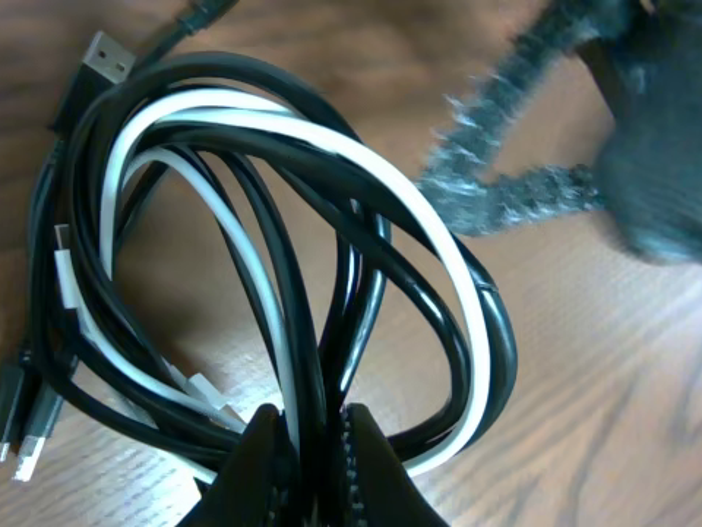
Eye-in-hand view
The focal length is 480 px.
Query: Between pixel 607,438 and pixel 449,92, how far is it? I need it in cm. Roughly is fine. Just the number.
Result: 19
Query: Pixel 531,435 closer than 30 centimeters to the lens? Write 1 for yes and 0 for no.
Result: 1
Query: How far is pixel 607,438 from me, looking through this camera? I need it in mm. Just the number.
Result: 247
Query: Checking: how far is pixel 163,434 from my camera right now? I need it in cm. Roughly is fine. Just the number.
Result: 12
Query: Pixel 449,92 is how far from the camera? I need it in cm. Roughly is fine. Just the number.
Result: 21
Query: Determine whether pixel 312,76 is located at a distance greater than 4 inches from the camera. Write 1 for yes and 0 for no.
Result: 1
